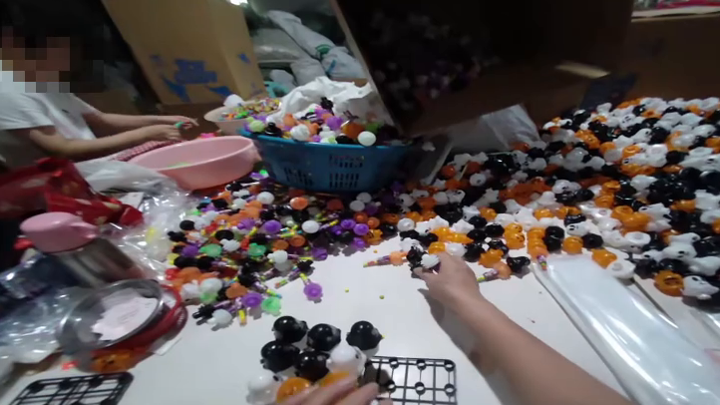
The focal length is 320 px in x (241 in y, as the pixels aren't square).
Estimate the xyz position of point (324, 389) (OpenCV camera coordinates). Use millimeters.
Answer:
(-27, 191, 230)

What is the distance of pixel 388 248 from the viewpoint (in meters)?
0.641

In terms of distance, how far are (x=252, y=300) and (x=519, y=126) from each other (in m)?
0.851

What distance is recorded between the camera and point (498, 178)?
0.727 metres

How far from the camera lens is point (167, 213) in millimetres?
809

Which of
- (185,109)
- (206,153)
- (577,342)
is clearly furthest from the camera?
(185,109)

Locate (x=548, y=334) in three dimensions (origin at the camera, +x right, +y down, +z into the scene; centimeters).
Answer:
(28.4, 26.3, 41.4)

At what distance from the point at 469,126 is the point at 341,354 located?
30.66 inches

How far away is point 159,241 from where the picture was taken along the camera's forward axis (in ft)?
2.407

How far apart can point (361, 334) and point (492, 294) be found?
0.282 meters

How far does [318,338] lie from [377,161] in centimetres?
45.2

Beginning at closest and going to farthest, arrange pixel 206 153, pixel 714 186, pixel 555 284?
pixel 555 284
pixel 714 186
pixel 206 153

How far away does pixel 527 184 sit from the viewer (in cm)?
71.2

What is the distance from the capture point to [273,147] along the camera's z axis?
0.687m

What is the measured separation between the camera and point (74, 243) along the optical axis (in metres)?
0.528

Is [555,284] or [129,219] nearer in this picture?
[555,284]

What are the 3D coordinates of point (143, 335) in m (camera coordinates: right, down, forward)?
(-0.329, 0.275, 0.513)

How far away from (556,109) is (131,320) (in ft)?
4.198

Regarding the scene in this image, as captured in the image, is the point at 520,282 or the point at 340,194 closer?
the point at 520,282

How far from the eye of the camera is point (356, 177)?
67.1cm

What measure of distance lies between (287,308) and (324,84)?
1.204 metres

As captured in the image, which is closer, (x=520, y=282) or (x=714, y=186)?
(x=520, y=282)

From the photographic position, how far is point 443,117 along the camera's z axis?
2.677 feet
